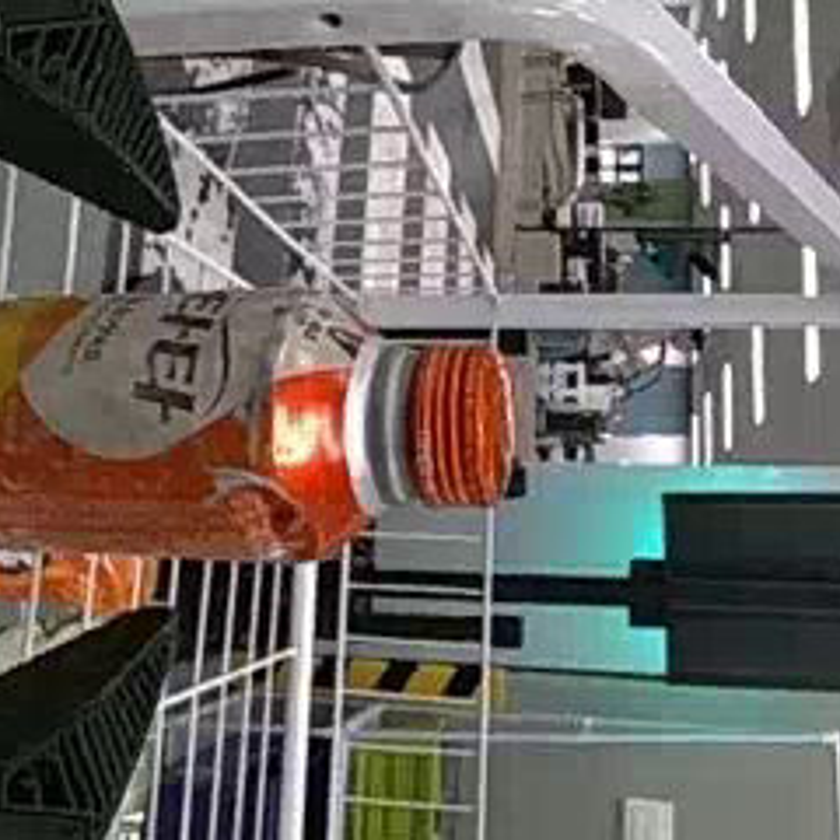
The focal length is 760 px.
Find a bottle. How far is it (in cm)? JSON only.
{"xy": [208, 425], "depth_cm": 15.3}
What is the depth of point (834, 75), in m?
5.217
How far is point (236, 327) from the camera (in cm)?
16.0
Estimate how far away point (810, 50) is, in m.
5.852
